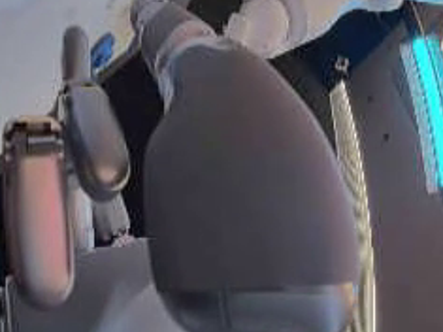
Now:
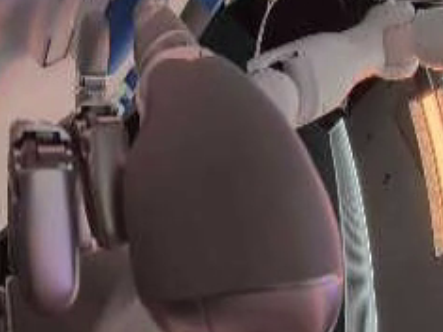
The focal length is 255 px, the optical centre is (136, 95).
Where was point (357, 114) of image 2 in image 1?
[357, 77]
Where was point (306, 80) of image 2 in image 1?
[295, 6]
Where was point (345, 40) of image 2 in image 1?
out of view
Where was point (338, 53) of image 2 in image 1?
out of view
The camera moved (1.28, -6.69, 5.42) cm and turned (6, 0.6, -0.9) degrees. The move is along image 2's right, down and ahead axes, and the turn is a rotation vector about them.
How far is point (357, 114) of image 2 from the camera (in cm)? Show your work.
Match in image 1: (357, 77)
Lens distortion: too large to triangulate
Estimated depth: about 221.0 cm
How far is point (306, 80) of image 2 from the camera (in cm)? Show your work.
Match in image 1: (295, 6)
Lens distortion: too large to triangulate
Estimated depth: about 34.7 cm
